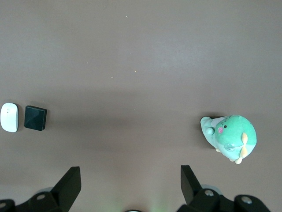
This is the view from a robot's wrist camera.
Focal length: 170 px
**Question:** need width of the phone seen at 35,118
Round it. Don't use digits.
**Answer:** Eight centimetres.

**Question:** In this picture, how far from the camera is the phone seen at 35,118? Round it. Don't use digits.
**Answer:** Sixty-two centimetres.

